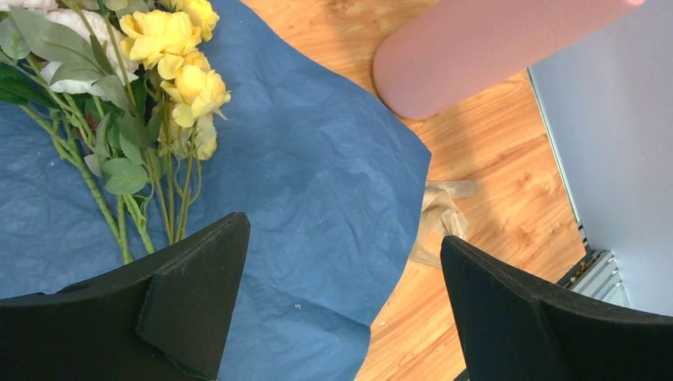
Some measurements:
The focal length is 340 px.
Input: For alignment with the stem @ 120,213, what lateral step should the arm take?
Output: My estimate is 20.4 cm left.
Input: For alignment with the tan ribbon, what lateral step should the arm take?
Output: My estimate is 14.3 cm right.
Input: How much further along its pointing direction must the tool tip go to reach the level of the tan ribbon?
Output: About 21.6 cm.
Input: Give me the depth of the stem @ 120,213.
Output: Close to 31.0 cm.
